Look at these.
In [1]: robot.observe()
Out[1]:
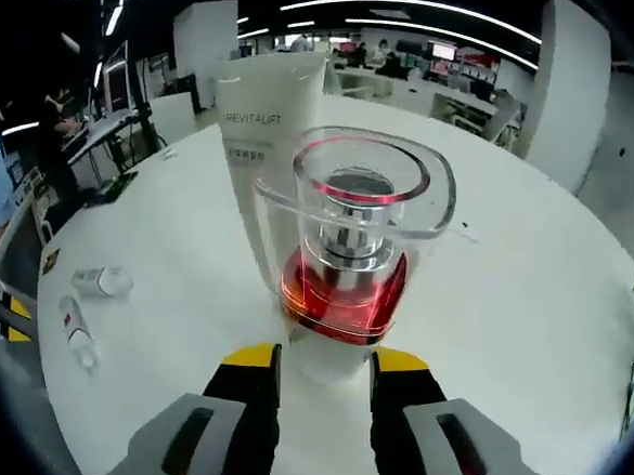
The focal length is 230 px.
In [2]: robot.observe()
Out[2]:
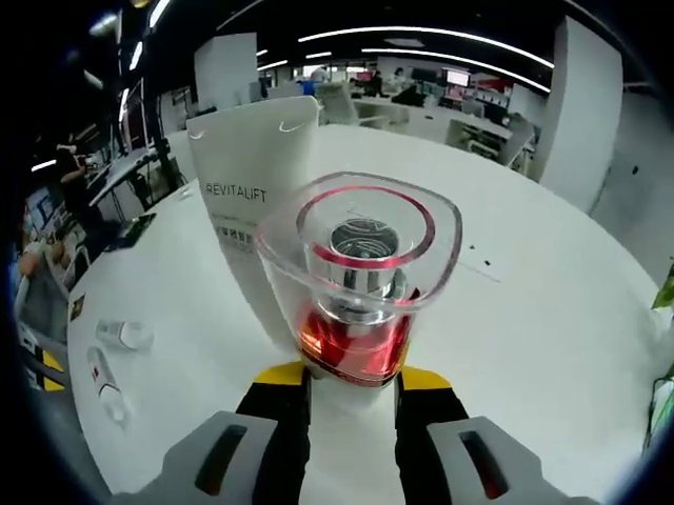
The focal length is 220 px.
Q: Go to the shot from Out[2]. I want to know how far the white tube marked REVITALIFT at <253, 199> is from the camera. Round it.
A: Approx. 6 cm
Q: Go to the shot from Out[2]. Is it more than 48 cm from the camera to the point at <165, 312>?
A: No
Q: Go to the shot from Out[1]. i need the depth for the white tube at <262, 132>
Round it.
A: Approx. 8 cm
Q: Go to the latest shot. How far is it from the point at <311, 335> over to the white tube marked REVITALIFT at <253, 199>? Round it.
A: Approx. 5 cm
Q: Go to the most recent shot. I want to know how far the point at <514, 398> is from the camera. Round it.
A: Approx. 14 cm
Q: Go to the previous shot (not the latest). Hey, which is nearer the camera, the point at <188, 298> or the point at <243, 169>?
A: The point at <243, 169>
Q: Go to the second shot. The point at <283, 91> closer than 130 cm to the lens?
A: No
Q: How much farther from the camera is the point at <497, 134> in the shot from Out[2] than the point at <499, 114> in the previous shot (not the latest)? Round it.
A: 27 cm
